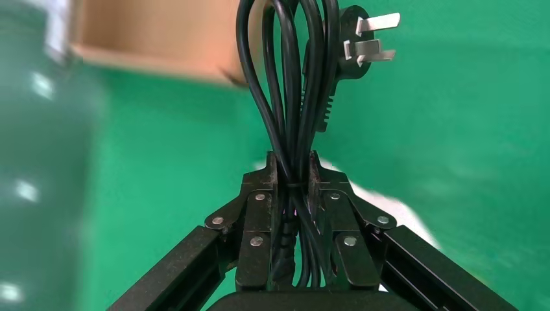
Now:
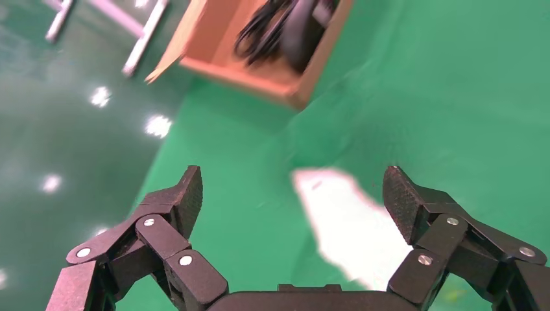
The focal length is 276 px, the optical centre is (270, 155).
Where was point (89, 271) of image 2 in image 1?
on the gripper
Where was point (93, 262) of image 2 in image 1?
on the gripper
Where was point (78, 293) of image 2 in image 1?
on the gripper
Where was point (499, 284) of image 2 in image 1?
on the gripper
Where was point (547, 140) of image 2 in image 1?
[485, 87]
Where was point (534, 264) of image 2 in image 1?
on the gripper
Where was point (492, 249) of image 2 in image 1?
on the gripper
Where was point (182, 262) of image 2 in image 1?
on the gripper
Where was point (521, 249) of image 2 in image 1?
on the gripper
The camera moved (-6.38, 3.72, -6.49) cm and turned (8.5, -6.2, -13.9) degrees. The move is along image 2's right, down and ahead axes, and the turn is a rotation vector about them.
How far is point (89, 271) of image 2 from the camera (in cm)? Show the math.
Same point in image 1: it moves with the camera, so can't triangulate
Depth by eye ~ 8.3 cm
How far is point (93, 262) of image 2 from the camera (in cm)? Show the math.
Same point in image 1: it moves with the camera, so can't triangulate
Depth by eye ~ 8.6 cm
